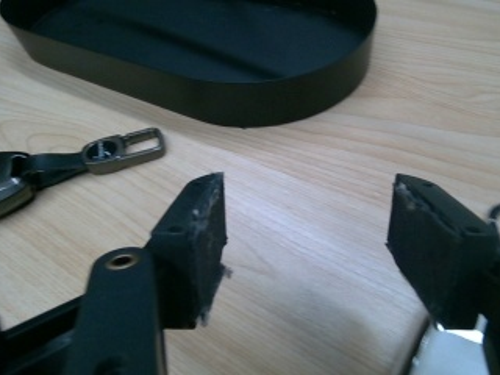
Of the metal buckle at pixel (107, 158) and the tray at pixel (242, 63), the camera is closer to the metal buckle.
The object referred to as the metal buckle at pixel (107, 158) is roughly 4.1 centimetres long.
